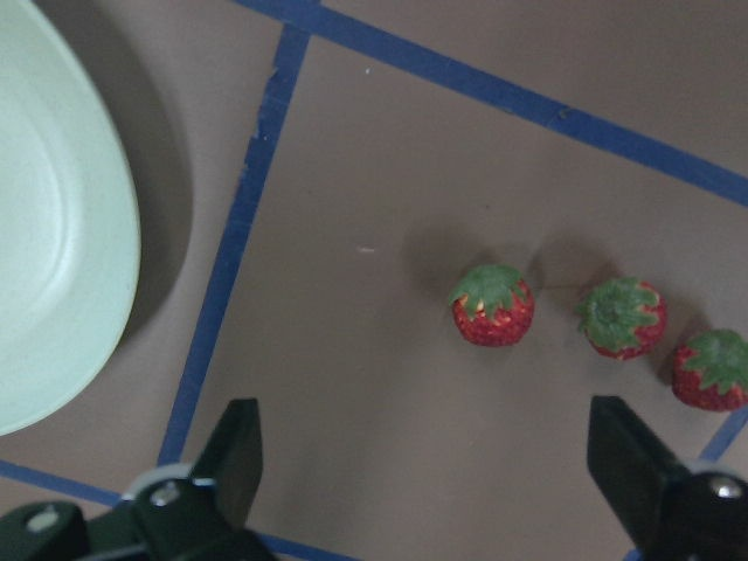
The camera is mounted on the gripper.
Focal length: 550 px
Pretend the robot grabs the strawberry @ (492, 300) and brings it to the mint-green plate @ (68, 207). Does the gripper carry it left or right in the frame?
left
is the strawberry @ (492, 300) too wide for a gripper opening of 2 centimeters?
yep
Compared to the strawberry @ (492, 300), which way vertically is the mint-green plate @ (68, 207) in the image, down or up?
up
